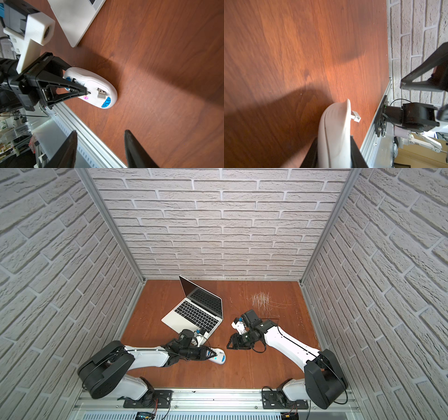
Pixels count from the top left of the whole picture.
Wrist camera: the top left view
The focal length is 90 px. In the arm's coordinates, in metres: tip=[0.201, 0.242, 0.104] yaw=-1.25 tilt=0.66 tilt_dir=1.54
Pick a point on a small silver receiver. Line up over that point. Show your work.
Small silver receiver: pixel (101, 93)
Where the gripper would land: (134, 101)
Error right in the picture ≈ -0.049 m
Error up in the picture ≈ 0.013 m
Picture right, in the arm's axes = (cos(yaw), sin(yaw)) = (cos(-1.25), sin(-1.25)) = (0.315, -0.949)
Picture up, in the arm's axes = (-sin(yaw), cos(yaw)) = (0.949, 0.315)
Move = error right × picture right + error up × picture up = -0.049 × (0.315, -0.949) + 0.013 × (0.949, 0.315) = (-0.003, 0.051) m
Target = tip + move = (0.201, 0.242) + (-0.003, 0.051) = (0.198, 0.293) m
Length of the move = √((-0.003)² + 0.051²) = 0.051 m
Lined up to begin with (within 0.02 m)? 0.051 ≥ 0.02, so no
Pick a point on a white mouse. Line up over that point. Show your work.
White mouse: pixel (92, 87)
Where the gripper would land: (134, 101)
Error right in the picture ≈ -0.063 m
Error up in the picture ≈ 0.024 m
Picture right, in the arm's axes = (cos(yaw), sin(yaw)) = (cos(-1.25), sin(-1.25)) = (0.315, -0.949)
Picture up, in the arm's axes = (-sin(yaw), cos(yaw)) = (0.949, 0.315)
Move = error right × picture right + error up × picture up = -0.063 × (0.315, -0.949) + 0.024 × (0.949, 0.315) = (0.003, 0.067) m
Target = tip + move = (0.201, 0.242) + (0.003, 0.067) = (0.204, 0.309) m
Length of the move = √(0.003² + 0.067²) = 0.067 m
Lined up to begin with (within 0.02 m)? 0.067 ≥ 0.02, so no
